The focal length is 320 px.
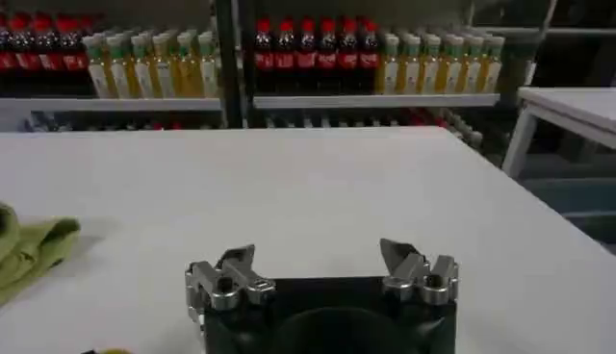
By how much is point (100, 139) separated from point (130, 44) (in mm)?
644

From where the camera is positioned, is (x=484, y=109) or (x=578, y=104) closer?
(x=578, y=104)

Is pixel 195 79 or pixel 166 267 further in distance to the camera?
pixel 195 79

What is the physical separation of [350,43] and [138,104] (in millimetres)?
743

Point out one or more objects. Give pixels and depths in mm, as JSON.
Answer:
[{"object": "T-shirt", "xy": [29, 252], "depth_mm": 304}]

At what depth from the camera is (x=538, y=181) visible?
1.957m

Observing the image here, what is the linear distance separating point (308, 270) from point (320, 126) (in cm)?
99.9

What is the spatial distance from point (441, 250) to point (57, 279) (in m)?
0.371

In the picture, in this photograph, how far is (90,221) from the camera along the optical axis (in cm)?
36.6

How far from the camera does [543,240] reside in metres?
0.349

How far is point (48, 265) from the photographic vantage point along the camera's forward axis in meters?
0.298

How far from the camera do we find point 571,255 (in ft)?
1.079

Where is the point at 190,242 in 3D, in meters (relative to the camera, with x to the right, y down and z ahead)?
(-0.129, 0.063, 0.336)

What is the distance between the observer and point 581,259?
1.060ft

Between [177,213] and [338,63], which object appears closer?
[177,213]

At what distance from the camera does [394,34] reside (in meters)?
1.135

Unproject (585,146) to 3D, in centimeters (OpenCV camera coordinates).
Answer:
(178.4, -23.8, 205.4)

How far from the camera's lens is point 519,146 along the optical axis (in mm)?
1031
